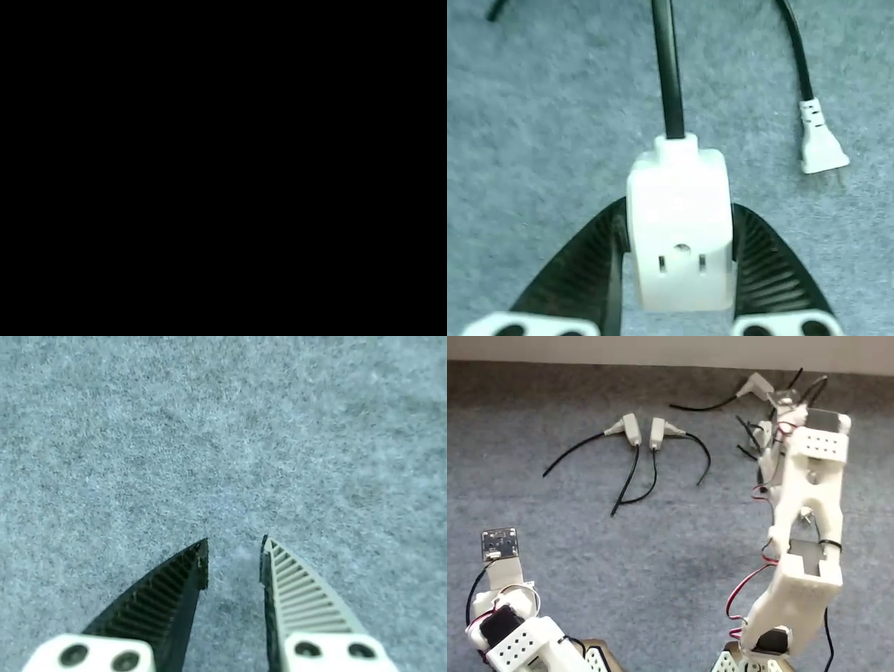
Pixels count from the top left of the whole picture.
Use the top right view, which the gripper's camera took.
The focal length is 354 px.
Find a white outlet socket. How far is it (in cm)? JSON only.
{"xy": [680, 225], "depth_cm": 11.0}
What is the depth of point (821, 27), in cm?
17.2
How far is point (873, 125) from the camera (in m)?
0.19
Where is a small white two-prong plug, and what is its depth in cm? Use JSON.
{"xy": [821, 142], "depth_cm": 19.4}
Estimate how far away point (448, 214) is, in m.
0.22
